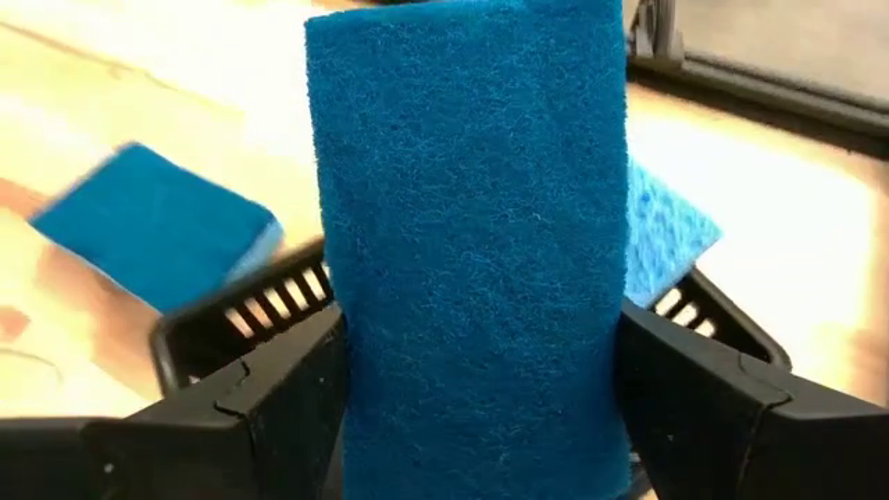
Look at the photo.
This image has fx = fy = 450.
L/R offset to the blue sponge seen at (472, 236)	left by 0.005 m
the small black basket seen at (222, 334) lateral offset from jaws	left by 0.086 m
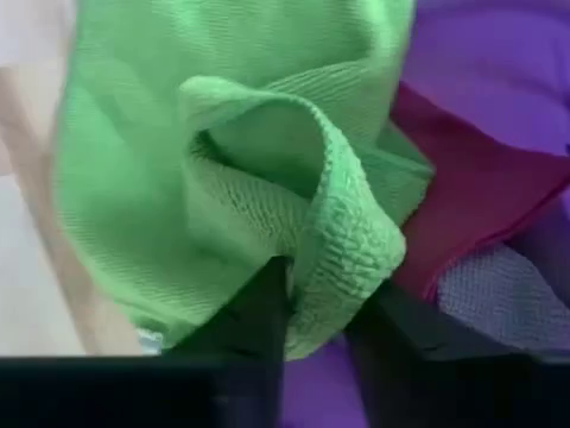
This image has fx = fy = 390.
L/R offset to the green cloth seen at (203, 178)	left by 0.038 m
the red cloth seen at (475, 192) lateral offset from jaws	right by 0.062 m
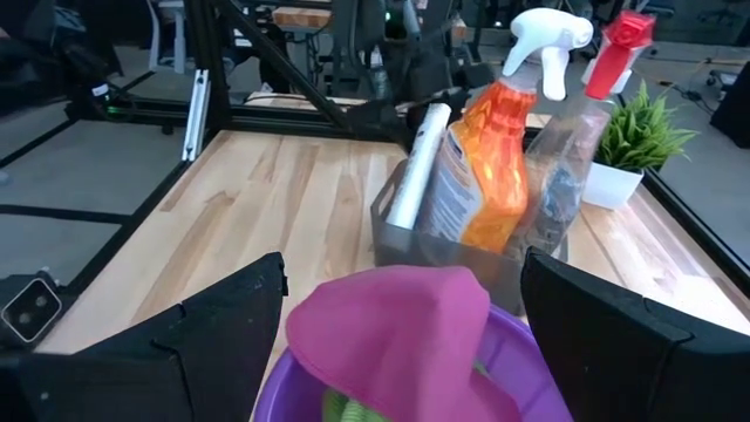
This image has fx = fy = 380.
L/R offset to the orange spray bottle seen at (498, 164)	right by 0.100 m
